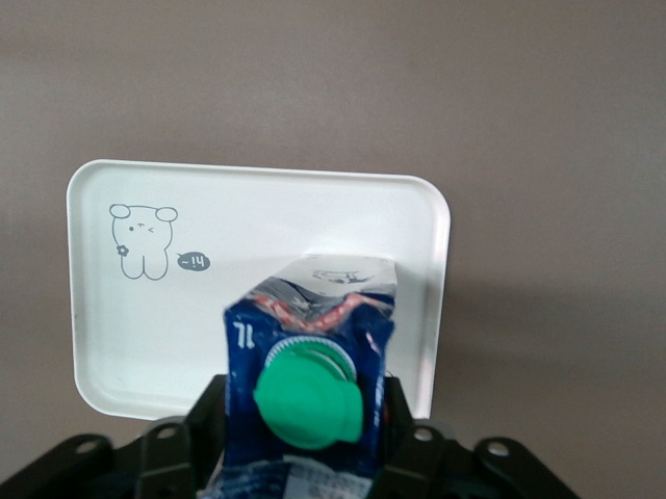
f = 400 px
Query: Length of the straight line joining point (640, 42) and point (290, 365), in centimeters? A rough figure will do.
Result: 33 cm
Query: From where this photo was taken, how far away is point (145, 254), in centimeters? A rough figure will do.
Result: 34 cm
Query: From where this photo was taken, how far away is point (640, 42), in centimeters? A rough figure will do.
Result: 28 cm
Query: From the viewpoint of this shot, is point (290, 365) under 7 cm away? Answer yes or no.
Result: no
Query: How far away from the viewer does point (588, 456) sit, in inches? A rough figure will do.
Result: 13 in
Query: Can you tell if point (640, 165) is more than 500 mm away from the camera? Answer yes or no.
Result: no
